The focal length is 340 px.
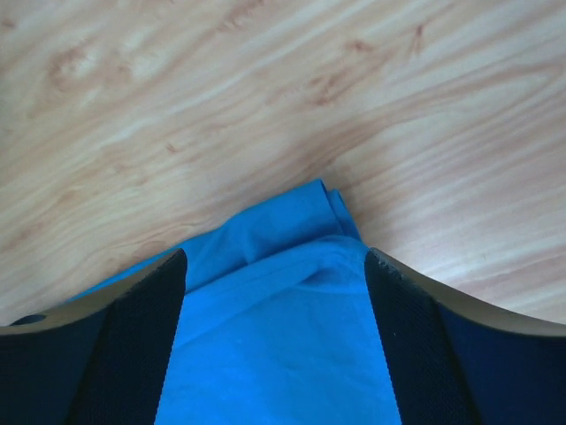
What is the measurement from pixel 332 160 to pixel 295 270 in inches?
3.21

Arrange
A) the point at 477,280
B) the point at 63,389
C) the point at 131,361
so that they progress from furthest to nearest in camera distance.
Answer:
the point at 477,280 > the point at 131,361 > the point at 63,389

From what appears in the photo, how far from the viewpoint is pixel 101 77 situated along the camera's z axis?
0.283 m

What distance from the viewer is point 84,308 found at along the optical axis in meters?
0.084

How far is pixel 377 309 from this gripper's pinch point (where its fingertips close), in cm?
4.6

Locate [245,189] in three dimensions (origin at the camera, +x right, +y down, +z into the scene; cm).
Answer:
(-2.6, -1.7, 26.2)

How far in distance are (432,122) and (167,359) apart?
0.209 meters

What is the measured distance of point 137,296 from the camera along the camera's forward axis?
9.7 cm

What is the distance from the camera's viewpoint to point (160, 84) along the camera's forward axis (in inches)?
10.67

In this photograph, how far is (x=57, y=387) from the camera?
63mm

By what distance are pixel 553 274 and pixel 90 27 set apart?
0.391 m

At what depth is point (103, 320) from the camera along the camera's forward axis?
78mm

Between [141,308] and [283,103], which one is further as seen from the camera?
[283,103]

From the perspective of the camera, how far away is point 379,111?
0.234 metres

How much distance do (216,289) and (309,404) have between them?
11.6cm

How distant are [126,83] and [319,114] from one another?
0.162 meters

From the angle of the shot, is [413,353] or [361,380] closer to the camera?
[413,353]

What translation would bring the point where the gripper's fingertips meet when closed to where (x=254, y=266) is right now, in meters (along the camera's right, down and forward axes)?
(-0.016, 0.018, 0.089)

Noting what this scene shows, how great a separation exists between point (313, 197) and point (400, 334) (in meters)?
0.131

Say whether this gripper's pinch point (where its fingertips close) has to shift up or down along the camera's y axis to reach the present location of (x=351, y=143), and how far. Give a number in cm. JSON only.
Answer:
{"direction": "up", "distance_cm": 6.7}

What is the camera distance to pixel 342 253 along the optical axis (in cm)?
21.6

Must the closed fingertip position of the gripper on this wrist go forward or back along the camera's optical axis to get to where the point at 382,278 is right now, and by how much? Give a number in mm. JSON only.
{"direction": "back", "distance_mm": 21}

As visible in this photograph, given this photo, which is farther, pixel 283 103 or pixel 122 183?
pixel 122 183

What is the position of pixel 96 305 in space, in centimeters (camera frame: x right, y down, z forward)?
(-4.6, 2.4, 8.5)

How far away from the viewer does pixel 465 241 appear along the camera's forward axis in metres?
0.228

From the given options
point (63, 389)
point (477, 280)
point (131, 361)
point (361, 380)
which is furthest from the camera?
point (361, 380)

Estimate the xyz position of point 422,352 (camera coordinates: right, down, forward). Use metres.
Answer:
(0.039, 0.039, 0.092)
